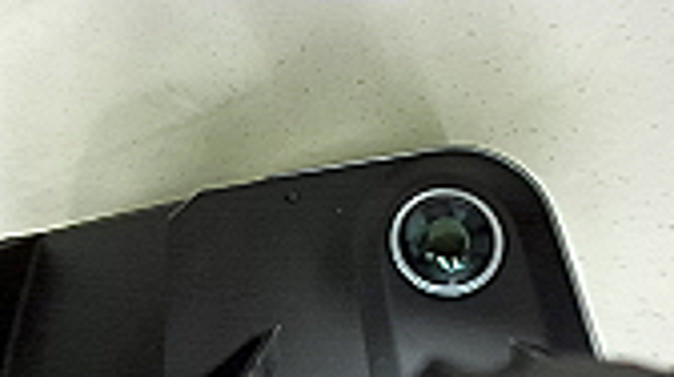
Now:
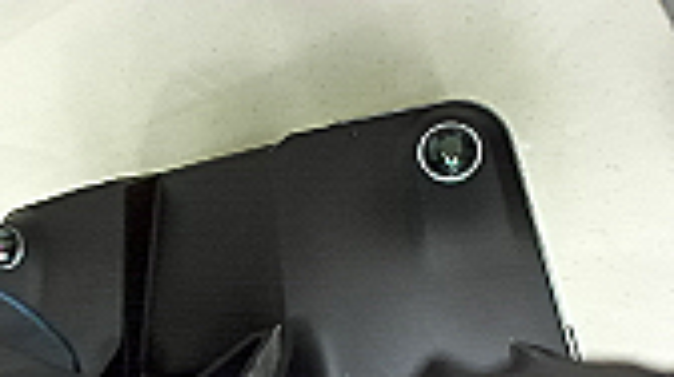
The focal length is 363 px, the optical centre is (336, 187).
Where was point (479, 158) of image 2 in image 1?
[498, 256]
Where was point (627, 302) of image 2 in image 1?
out of view
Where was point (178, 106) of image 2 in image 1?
[119, 133]
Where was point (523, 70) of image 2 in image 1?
[542, 95]
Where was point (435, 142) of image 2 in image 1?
[420, 222]
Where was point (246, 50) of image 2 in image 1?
[201, 68]
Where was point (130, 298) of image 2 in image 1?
out of view
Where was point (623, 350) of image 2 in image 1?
out of view
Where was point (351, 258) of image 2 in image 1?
out of view
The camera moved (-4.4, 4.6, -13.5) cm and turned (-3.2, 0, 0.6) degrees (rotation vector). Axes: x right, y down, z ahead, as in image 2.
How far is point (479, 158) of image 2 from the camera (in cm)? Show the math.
In image 1: (498, 256)
Lens distortion: small
With the camera's turn undone = (498, 256) rotated by (3.2, 0, -0.6) degrees = (497, 234)
Parallax in y = 234 - 158 = 76 px
Pixels from centre = 234 - 187 = 47 px
Depth = (focal length * move down - pixels from centre * move ahead) / parallax = (363 * 4.6 - 47 * (-13.5)) / 76 = (1669.8 - (-634.5)) / 76 = 2304.3 / 76 = 30.3 cm
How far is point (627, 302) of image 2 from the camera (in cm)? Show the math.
In image 1: out of view, so can't triangulate
Depth by eye: about 50.1 cm
